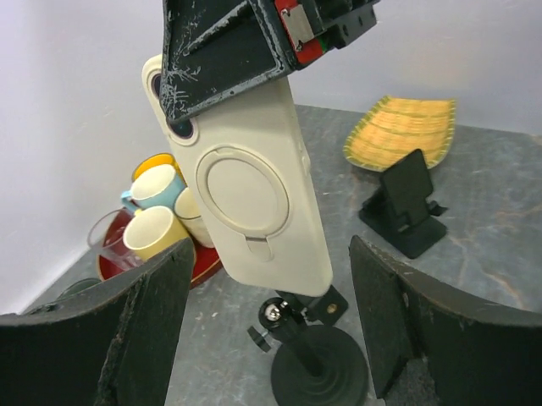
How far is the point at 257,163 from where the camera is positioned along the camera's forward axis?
16.1 centimetres

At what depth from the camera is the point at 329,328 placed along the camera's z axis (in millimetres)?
401

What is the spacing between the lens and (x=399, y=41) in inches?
23.26

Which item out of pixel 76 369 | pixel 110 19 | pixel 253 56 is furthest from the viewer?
pixel 110 19

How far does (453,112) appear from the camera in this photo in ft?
1.836

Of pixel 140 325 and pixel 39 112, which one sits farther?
pixel 39 112

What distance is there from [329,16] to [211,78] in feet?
0.193

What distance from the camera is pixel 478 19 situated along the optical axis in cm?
49.7

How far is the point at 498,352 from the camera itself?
52mm

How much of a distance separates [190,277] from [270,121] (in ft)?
0.251

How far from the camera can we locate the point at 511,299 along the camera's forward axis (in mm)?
375

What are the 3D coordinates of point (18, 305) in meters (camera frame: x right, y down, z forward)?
(-0.486, 0.192, 0.620)

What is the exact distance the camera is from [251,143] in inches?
6.21

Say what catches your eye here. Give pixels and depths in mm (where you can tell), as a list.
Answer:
- small black holder [406,203]: 413 mm
- round ring [254,186]
- black stand [318,359]: 363 mm

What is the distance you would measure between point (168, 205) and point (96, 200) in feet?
0.834

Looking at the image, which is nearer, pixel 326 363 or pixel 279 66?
pixel 279 66

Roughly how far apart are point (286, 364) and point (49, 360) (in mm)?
373

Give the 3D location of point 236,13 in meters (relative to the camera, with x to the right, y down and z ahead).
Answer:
(-0.013, -0.063, 0.109)
